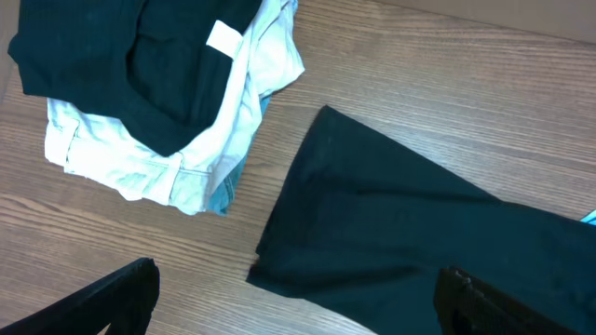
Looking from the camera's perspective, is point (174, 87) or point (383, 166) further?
point (383, 166)

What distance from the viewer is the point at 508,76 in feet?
1.33

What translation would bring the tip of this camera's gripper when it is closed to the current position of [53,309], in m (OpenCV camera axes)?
(-0.049, -0.005, -0.034)

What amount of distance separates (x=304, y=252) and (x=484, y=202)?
24.4 cm

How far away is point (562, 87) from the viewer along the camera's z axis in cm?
40.1

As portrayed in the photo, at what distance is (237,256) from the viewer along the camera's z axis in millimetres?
397

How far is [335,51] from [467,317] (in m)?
0.39

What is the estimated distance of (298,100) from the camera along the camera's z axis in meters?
0.41

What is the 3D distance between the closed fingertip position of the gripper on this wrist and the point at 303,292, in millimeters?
320

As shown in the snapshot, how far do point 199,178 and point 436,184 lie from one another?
0.963ft

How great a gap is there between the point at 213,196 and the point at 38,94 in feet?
0.66

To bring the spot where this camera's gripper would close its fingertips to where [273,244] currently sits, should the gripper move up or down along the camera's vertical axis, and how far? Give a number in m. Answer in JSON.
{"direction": "down", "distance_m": 0.066}

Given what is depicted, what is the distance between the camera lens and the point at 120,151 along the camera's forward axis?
0.33 m

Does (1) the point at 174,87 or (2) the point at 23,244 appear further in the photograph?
(2) the point at 23,244

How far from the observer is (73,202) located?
41.1 cm

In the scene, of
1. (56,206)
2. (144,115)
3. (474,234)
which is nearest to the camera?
(144,115)

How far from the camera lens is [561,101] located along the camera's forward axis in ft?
1.31

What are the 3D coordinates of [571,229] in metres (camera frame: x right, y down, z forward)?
(0.348, 0.078, 0.383)

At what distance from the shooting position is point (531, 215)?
387mm

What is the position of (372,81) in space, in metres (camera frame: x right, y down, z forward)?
(0.100, -0.118, 0.411)

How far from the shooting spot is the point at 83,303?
2.52 inches

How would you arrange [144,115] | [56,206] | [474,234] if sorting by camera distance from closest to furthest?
[144,115] → [474,234] → [56,206]

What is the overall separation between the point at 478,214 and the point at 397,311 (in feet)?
0.53

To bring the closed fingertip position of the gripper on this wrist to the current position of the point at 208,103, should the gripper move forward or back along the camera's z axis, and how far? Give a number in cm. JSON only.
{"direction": "forward", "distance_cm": 20.9}

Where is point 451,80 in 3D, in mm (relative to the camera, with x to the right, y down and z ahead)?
(206, -119, 407)
